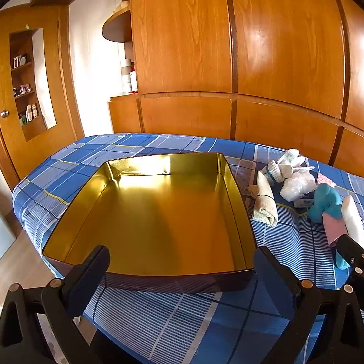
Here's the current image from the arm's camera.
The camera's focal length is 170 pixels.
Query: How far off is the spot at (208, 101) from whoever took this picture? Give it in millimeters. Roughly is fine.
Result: 540
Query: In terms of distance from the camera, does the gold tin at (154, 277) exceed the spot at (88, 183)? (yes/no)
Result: no
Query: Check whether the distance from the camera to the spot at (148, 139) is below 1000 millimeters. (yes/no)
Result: yes
